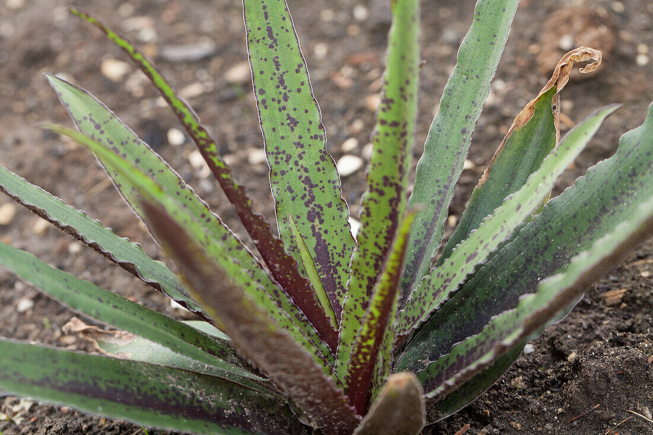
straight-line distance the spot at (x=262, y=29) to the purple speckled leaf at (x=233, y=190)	10.9 centimeters
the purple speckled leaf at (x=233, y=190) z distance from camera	43.9 centimeters
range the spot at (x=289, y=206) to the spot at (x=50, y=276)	15.0 centimeters
